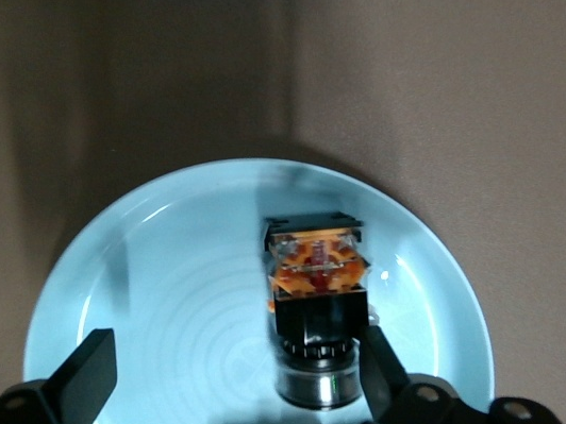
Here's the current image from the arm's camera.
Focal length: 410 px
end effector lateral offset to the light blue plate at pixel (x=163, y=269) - 3 centimetres to the left.
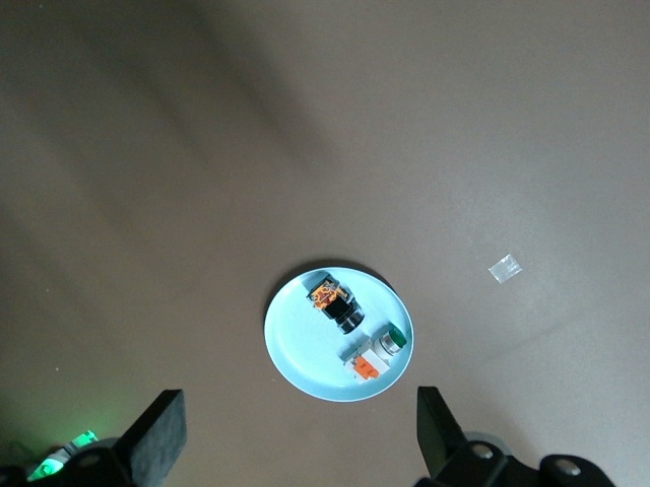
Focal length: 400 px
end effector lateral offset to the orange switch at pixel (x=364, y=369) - 5 centimetres to the right.
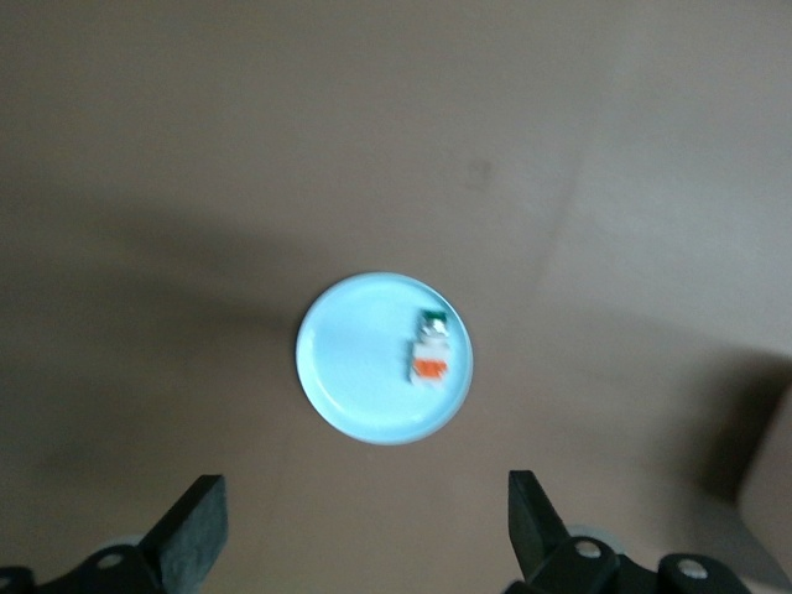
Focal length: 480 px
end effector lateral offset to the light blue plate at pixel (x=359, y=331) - 3 centimetres to the left.
